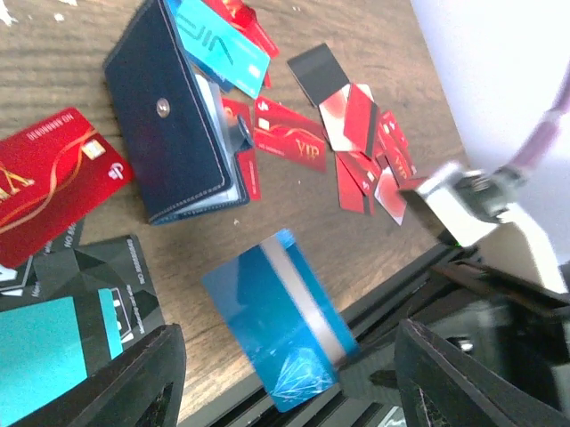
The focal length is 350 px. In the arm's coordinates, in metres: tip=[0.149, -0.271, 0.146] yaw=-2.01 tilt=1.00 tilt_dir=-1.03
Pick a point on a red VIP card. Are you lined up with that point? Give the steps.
Red VIP card: pixel (60, 169)
Spot straight below the gripper: (131, 342)
Gap right in the picture: about -0.052 m
Gap up in the picture: about 0.092 m
Picture right, in the arm's axes = (cos(yaw), sin(yaw)) = (cos(-2.01), sin(-2.01)) = (-0.425, -0.905)
Picture up, in the arm's axes = (-sin(yaw), cos(yaw)) = (0.905, -0.425)
Move = gap right * picture right + gap up * picture up = -0.052 * (-0.425, -0.905) + 0.092 * (0.905, -0.425) = (0.105, 0.008) m
Goal = tip + move = (0.149, -0.271) + (0.105, 0.008) = (0.254, -0.263) m
Distance to move = sqrt(0.105^2 + 0.008^2) = 0.105 m
Lined up (within 0.02 m)? 0.105 >= 0.02, so no
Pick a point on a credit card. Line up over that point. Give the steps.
Credit card: pixel (296, 340)
Spot straight below the gripper: (131, 342)
Gap right in the picture: about 0.059 m
Gap up in the picture: about 0.001 m
Picture right, in the arm's axes = (cos(yaw), sin(yaw)) = (cos(-2.01), sin(-2.01)) = (-0.425, -0.905)
Picture up, in the arm's axes = (-sin(yaw), cos(yaw)) = (0.905, -0.425)
Move = gap right * picture right + gap up * picture up = 0.059 * (-0.425, -0.905) + 0.001 * (0.905, -0.425) = (-0.024, -0.054) m
Goal = tip + move = (0.149, -0.271) + (-0.024, -0.054) = (0.125, -0.325) m
Distance to move = sqrt((-0.024)^2 + (-0.054)^2) = 0.059 m
Lined up before moving (within 0.02 m)? 0.059 >= 0.02, so no
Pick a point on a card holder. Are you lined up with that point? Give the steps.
Card holder: pixel (181, 149)
Spot straight below the gripper: (131, 342)
Gap right in the picture: about -0.007 m (measured in the arm's xy plane; from this camera angle, the point appears right of the landing spot)
Gap up in the picture: about 0.094 m
Picture right, in the arm's axes = (cos(yaw), sin(yaw)) = (cos(-2.01), sin(-2.01)) = (-0.425, -0.905)
Picture up, in the arm's axes = (-sin(yaw), cos(yaw)) = (0.905, -0.425)
Move = gap right * picture right + gap up * picture up = -0.007 * (-0.425, -0.905) + 0.094 * (0.905, -0.425) = (0.088, -0.034) m
Goal = tip + move = (0.149, -0.271) + (0.088, -0.034) = (0.237, -0.305) m
Distance to move = sqrt(0.088^2 + (-0.034)^2) = 0.094 m
Lined up (within 0.02 m)? 0.094 >= 0.02, so no
